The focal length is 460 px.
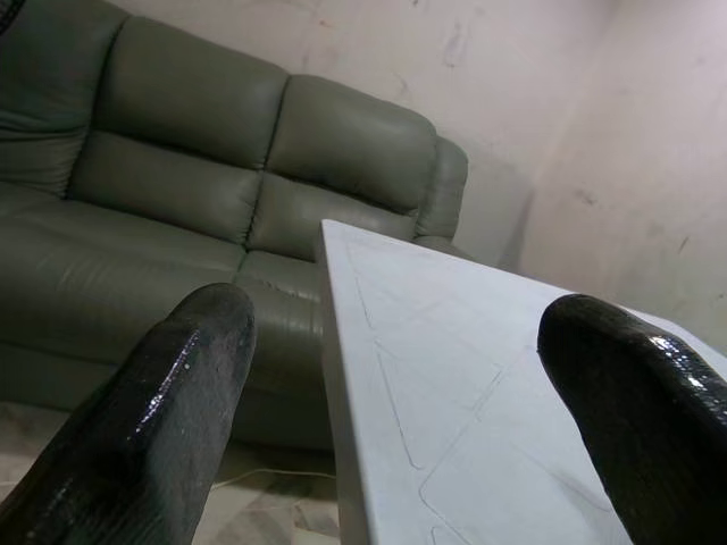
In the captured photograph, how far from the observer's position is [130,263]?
93.2cm

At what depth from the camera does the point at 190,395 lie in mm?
67

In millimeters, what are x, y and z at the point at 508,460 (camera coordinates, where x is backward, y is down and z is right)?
(-310, 127, 92)

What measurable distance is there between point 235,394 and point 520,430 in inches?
12.24

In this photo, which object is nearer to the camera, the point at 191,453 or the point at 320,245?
the point at 191,453

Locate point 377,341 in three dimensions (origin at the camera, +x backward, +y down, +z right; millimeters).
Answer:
(-410, 62, 6)

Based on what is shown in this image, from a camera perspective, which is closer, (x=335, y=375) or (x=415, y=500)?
(x=415, y=500)

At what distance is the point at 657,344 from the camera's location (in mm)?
72

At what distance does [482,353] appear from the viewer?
466 millimetres

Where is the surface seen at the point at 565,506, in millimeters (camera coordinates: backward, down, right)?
(-285, 146, 119)

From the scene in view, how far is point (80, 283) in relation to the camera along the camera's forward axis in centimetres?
86.3

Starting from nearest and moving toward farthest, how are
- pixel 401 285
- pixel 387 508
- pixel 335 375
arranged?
pixel 387 508 → pixel 335 375 → pixel 401 285

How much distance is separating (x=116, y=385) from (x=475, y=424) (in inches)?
12.28

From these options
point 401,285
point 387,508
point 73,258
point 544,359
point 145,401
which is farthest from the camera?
point 73,258

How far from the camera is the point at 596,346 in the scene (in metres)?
0.083

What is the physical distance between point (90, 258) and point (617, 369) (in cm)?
101.6

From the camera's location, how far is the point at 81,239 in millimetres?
963

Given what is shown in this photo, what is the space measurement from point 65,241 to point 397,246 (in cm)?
68.5

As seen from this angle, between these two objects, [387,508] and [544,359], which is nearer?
[544,359]

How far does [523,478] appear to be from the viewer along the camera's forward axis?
0.977 ft

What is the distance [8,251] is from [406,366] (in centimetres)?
84.6

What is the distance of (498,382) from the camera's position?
1.366 feet

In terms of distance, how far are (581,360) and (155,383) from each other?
73 millimetres
